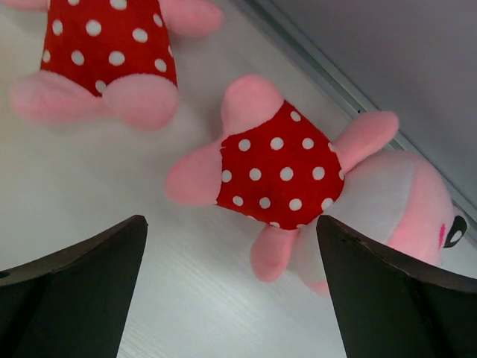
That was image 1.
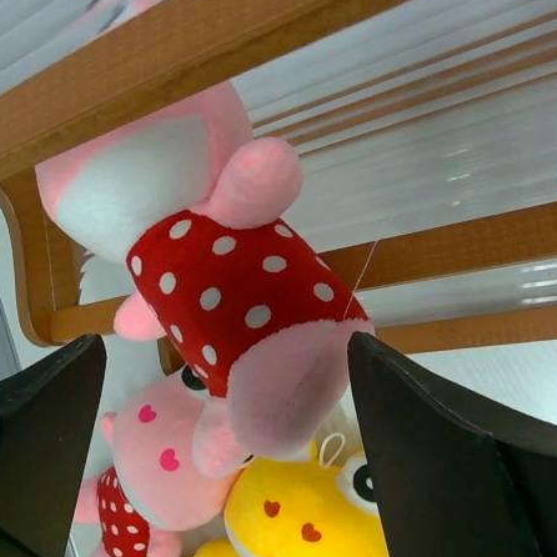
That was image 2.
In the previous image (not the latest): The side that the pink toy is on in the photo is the right.
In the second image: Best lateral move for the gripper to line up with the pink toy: left.
